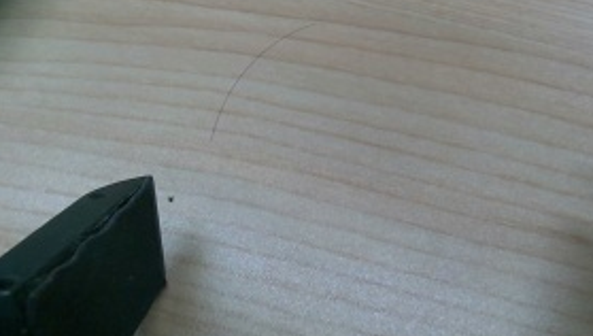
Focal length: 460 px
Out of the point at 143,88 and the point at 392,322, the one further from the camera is the point at 143,88.
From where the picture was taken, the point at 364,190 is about 0.103 metres away.
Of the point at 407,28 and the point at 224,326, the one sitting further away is the point at 407,28.
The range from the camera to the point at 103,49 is 0.129 metres.
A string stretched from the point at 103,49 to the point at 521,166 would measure 0.112 metres.
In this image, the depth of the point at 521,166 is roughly 0.102 metres.
